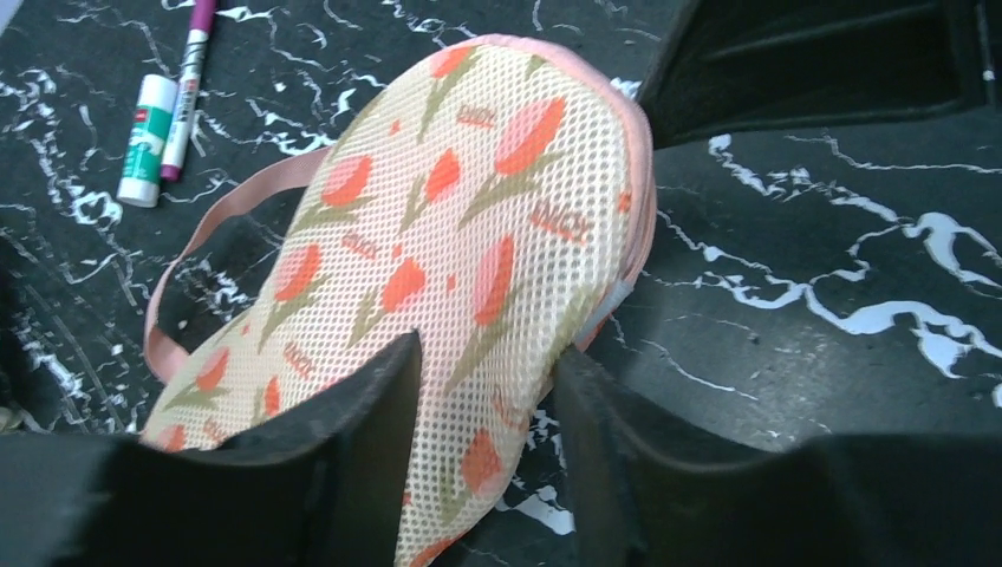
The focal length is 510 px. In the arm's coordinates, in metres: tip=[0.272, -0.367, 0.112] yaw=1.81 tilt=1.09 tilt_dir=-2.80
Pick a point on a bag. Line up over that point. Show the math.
Bag: pixel (470, 229)
Where the gripper would land: (485, 352)
Gap right in the image ~ -0.008 m
Gap up in the image ~ 0.041 m
Image right, in the arm's axes = (cos(yaw), sin(yaw)) = (cos(1.81), sin(1.81)) = (-0.237, 0.972)
Image up, in the arm's axes = (-sin(yaw), cos(yaw)) = (-0.972, -0.237)
Move = gap right * image right + gap up * image up = -0.008 * (-0.237, 0.972) + 0.041 * (-0.972, -0.237) = (-0.038, -0.017) m
New position = tip + move = (0.272, -0.367) + (-0.038, -0.017) = (0.234, -0.384) m
Distance to move = sqrt((-0.038)**2 + (-0.017)**2) = 0.042 m
Lined up before the move (within 0.02 m)? 0.042 >= 0.02, so no
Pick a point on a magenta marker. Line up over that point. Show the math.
Magenta marker: pixel (200, 28)
Where the gripper would land: (485, 352)
Gap right in the image ~ -0.209 m
Gap up in the image ~ 0.218 m
Image right, in the arm's axes = (cos(yaw), sin(yaw)) = (cos(1.81), sin(1.81)) = (-0.237, 0.972)
Image up, in the arm's axes = (-sin(yaw), cos(yaw)) = (-0.972, -0.237)
Move = gap right * image right + gap up * image up = -0.209 * (-0.237, 0.972) + 0.218 * (-0.972, -0.237) = (-0.162, -0.255) m
New position = tip + move = (0.272, -0.367) + (-0.162, -0.255) = (0.110, -0.622) m
Distance to move = sqrt((-0.162)**2 + (-0.255)**2) = 0.302 m
Lined up before the move (within 0.02 m)? 0.302 >= 0.02, so no
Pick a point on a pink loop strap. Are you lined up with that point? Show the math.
Pink loop strap: pixel (286, 176)
Where the gripper would land: (485, 352)
Gap right in the image ~ -0.139 m
Gap up in the image ~ 0.111 m
Image right, in the arm's axes = (cos(yaw), sin(yaw)) = (cos(1.81), sin(1.81)) = (-0.237, 0.972)
Image up, in the arm's axes = (-sin(yaw), cos(yaw)) = (-0.972, -0.237)
Move = gap right * image right + gap up * image up = -0.139 * (-0.237, 0.972) + 0.111 * (-0.972, -0.237) = (-0.075, -0.161) m
New position = tip + move = (0.272, -0.367) + (-0.075, -0.161) = (0.197, -0.528) m
Distance to move = sqrt((-0.075)**2 + (-0.161)**2) = 0.178 m
Lined up (within 0.02 m)? 0.178 >= 0.02, so no
